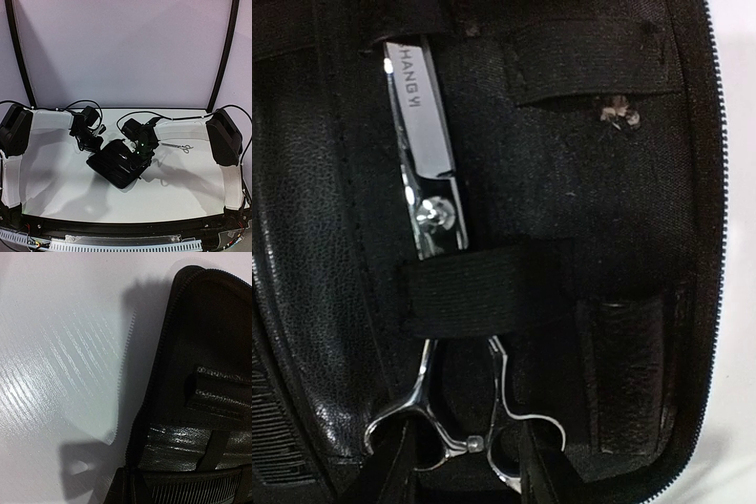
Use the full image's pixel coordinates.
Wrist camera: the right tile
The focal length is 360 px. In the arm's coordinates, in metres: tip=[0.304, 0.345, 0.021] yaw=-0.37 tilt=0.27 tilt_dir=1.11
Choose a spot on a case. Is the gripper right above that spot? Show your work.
Case: pixel (615, 210)
Going straight down, the gripper lands at: (470, 434)
Error right in the picture ≈ 0.034 m
Error up in the picture ≈ 0.064 m
Picture right, in the arm's axes = (cos(yaw), sin(yaw)) = (cos(-0.37), sin(-0.37)) = (0.932, -0.362)
Picture up, in the arm's axes = (-sin(yaw), cos(yaw)) = (0.362, 0.932)
Move = error right × picture right + error up × picture up = 0.034 × (0.932, -0.362) + 0.064 × (0.362, 0.932) = (0.055, 0.047) m
Goal = tip + move = (0.304, 0.345) + (0.055, 0.047) = (0.359, 0.392) m
Distance to move = √(0.055² + 0.047²) = 0.072 m
Lined up (within 0.02 m)? 0.072 ≥ 0.02, so no
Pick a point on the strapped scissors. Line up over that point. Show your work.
Strapped scissors: pixel (428, 178)
Going straight down, the gripper lands at: (470, 434)
Error right in the picture ≈ -0.009 m
Error up in the picture ≈ 0.070 m
Picture right, in the arm's axes = (cos(yaw), sin(yaw)) = (cos(-0.37), sin(-0.37)) = (0.932, -0.362)
Picture up, in the arm's axes = (-sin(yaw), cos(yaw)) = (0.362, 0.932)
Move = error right × picture right + error up × picture up = -0.009 × (0.932, -0.362) + 0.070 × (0.362, 0.932) = (0.017, 0.068) m
Goal = tip + move = (0.304, 0.345) + (0.017, 0.068) = (0.321, 0.413) m
Distance to move = √(0.017² + 0.068²) = 0.070 m
Lined up already (within 0.02 m)? 0.070 ≥ 0.02, so no
